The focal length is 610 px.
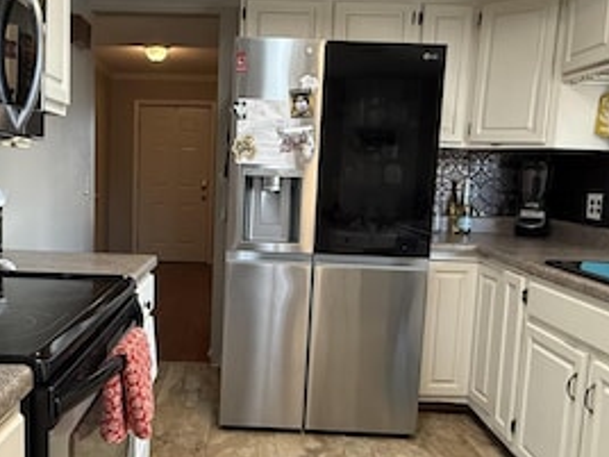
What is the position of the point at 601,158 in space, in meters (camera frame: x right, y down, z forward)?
(1.38, -0.33, 3.08)

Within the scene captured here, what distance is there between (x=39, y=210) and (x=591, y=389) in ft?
7.48

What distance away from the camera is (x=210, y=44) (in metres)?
3.94

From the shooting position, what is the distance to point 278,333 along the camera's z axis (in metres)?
2.71

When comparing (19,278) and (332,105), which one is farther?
(332,105)

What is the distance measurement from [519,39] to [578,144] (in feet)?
1.89

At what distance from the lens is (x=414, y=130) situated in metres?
2.73

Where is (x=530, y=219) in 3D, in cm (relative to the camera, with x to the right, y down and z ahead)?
(114, -4, 329)

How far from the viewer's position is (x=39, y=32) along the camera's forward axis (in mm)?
1398

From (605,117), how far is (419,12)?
997 mm

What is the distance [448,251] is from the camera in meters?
2.93

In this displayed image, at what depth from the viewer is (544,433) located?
2292mm

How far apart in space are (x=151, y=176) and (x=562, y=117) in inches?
195

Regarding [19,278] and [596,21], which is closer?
[19,278]

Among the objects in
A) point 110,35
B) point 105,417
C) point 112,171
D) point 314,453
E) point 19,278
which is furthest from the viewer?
point 112,171

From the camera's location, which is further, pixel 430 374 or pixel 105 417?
pixel 430 374

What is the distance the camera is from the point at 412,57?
8.75ft

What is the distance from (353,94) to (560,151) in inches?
48.8

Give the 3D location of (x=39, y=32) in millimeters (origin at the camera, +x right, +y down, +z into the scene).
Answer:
(-640, -467, 1398)

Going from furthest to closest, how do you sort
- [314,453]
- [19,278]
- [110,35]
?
[110,35] > [314,453] > [19,278]

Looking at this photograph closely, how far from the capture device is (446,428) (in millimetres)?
2954

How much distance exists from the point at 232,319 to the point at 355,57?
49.5 inches

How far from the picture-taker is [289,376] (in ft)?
8.96
